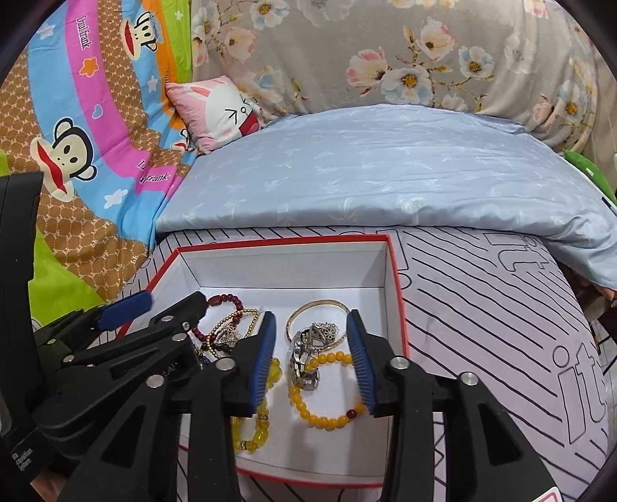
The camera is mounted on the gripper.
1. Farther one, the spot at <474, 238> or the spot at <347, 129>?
Looks like the spot at <347, 129>.
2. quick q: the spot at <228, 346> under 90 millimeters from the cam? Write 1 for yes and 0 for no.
0
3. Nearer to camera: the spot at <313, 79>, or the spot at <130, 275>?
The closer one is the spot at <130, 275>.
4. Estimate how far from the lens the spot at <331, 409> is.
It's about 154 millimeters away.
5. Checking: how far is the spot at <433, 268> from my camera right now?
The depth is 240 millimeters.
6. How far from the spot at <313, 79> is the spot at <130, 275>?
965 millimeters or so.
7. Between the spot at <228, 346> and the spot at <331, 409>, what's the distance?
Looks like 110 millimeters.
